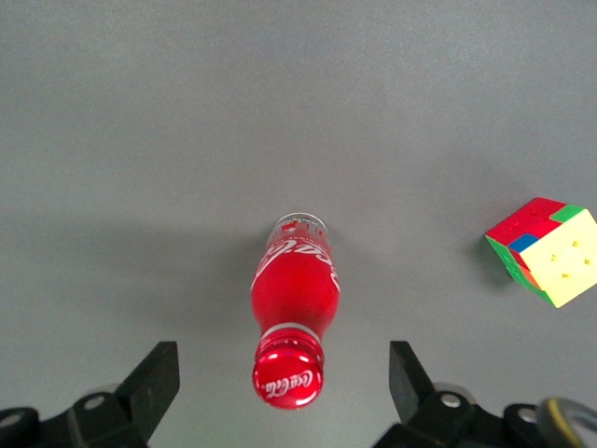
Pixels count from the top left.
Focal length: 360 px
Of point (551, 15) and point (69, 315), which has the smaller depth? point (551, 15)
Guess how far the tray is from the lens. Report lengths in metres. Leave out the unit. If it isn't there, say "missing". missing
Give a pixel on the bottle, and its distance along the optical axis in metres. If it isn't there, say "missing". (294, 322), 0.168 m
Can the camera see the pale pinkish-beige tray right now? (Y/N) N
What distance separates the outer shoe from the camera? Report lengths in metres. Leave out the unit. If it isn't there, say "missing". missing
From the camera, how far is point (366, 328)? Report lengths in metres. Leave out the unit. 0.338
